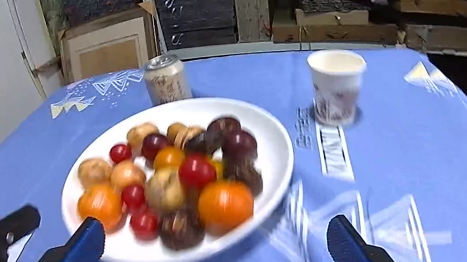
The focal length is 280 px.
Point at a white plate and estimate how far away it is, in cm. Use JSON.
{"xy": [273, 131], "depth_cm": 30.9}
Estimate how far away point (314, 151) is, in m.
0.306
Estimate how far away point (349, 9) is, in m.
1.065
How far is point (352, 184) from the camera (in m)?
0.258
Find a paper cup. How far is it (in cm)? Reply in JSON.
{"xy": [337, 88], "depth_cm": 30.3}
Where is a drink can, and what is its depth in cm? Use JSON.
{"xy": [167, 79], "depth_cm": 39.0}
